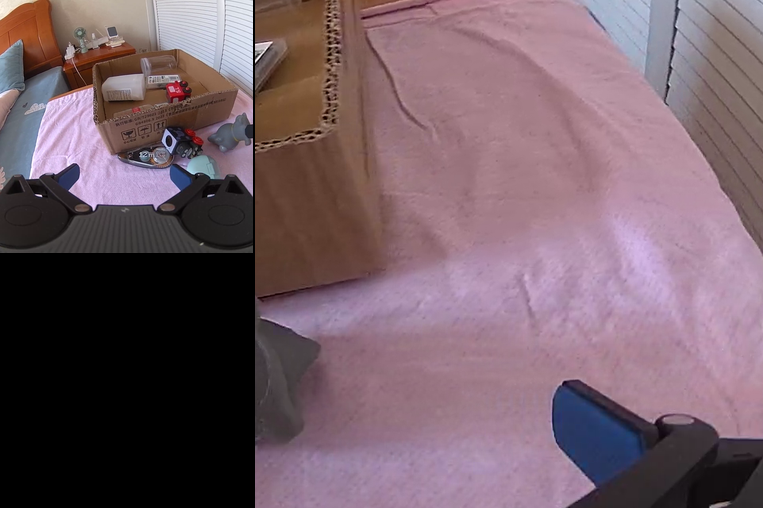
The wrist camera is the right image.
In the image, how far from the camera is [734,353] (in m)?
0.200

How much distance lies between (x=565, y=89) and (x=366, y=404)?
0.601 feet

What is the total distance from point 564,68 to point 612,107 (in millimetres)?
41

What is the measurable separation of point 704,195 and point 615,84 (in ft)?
0.282

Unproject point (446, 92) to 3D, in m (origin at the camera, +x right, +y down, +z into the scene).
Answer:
(-0.031, -0.085, 0.304)

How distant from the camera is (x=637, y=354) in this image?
0.678ft

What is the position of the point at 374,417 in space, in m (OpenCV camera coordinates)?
(-0.045, 0.057, 0.195)

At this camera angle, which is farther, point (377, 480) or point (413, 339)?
point (413, 339)

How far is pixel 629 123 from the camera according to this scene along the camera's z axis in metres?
0.280

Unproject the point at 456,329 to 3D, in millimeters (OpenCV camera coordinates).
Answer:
(-19, 28, 216)

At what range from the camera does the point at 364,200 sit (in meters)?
0.200

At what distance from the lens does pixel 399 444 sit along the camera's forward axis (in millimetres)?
189

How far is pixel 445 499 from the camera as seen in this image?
178mm

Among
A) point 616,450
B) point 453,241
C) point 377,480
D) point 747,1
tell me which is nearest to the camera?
point 616,450

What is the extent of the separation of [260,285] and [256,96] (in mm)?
123

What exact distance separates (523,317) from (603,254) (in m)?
0.042

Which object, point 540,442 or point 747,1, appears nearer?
point 540,442

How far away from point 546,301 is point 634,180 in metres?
0.071

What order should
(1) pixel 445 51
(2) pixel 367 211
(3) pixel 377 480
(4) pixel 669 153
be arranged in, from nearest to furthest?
1. (3) pixel 377 480
2. (2) pixel 367 211
3. (4) pixel 669 153
4. (1) pixel 445 51

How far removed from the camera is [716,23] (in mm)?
508

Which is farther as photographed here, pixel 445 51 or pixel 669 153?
pixel 445 51

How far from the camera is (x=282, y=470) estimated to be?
0.182 m

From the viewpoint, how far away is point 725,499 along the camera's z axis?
89mm
